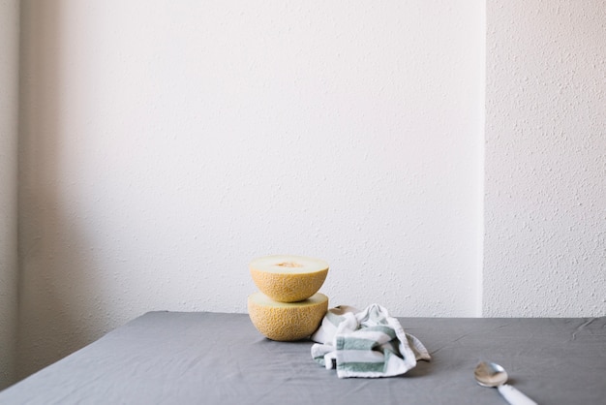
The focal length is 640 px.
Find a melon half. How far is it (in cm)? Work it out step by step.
Position in the image: (287, 316)
Endpoints: (249, 316), (323, 316)
Span in pixels = 323 − 249 = 74 px
True span ≈ 14.2 cm
Distance from the camera = focal length × true span ÷ span in pixels = 640 × 14.2 ÷ 74 = 122.8 cm
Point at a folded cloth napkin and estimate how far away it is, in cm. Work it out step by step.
Position in the image: (365, 343)
Endpoints: (312, 335), (428, 354)
Span in pixels = √((428 − 312)² + (354 − 335)²) = 118 px
True span ≈ 20.7 cm
Distance from the camera = focal length × true span ÷ span in pixels = 640 × 20.7 ÷ 118 = 112.3 cm
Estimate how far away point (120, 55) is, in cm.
160.3
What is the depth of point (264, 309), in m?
1.221
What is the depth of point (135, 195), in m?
1.603
